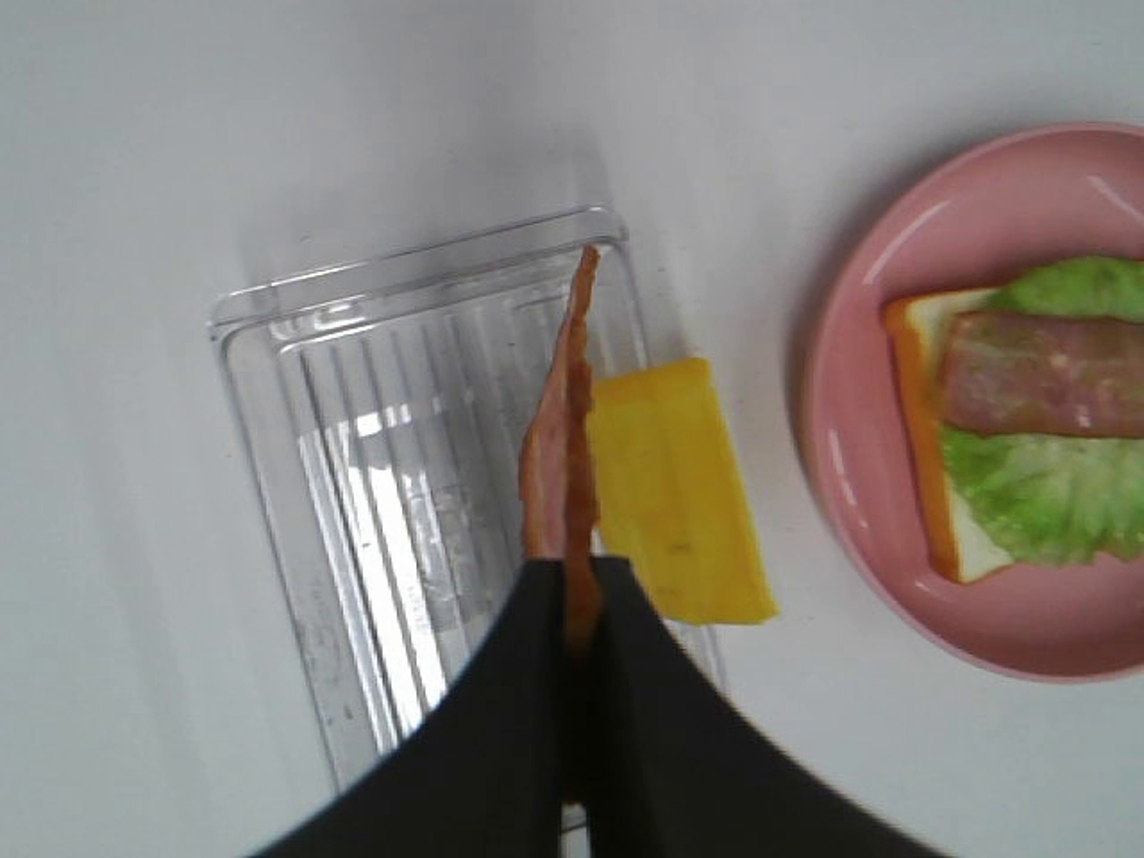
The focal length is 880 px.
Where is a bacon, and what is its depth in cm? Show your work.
Location: (1019, 374)
Edge pixels: (1041, 431), (1045, 317)
Apparent span = √((1045 - 1041)² + (431 - 317)²) = 114 px
Physical span ≈ 4.1 cm
Depth = focal length × physical span / apparent span = 880 × 4.1 / 114 = 31.6 cm
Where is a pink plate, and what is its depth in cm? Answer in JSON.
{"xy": [1043, 195], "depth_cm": 34.6}
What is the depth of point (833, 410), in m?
0.34
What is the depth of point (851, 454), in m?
0.34
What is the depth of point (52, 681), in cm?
31.6
